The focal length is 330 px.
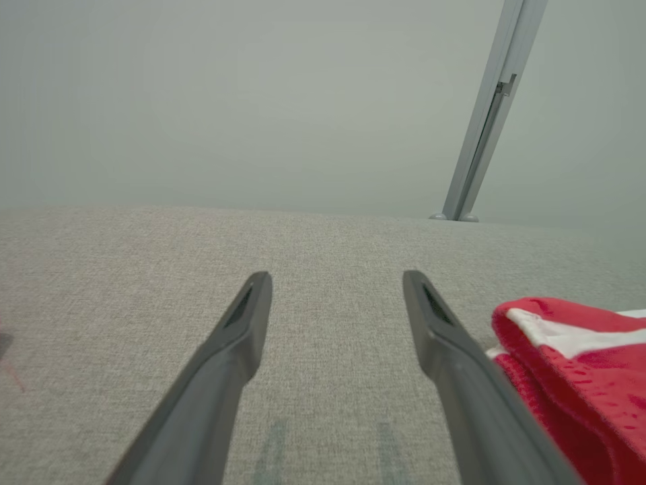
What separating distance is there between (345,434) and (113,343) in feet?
0.440

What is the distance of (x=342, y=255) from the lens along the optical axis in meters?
0.275

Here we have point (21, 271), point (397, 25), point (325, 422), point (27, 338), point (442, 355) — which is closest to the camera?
point (442, 355)

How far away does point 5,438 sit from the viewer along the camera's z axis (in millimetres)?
136

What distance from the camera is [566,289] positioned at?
0.249 m

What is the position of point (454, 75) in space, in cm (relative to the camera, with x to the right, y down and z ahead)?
(21.7, -27.6, 53.6)

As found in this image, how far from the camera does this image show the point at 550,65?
531mm

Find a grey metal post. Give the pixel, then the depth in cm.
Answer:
[486, 114], 57.3 cm

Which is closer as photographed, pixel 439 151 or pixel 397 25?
pixel 397 25

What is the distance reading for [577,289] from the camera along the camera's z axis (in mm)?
249

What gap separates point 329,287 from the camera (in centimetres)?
23.3

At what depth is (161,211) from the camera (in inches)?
13.46

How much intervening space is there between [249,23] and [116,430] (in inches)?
21.23

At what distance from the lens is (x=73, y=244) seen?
0.272m

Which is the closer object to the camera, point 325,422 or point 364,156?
point 325,422

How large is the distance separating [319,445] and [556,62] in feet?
2.228

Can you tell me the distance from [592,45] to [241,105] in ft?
1.937

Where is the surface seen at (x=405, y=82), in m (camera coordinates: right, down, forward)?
(0.136, -0.263, 0.542)
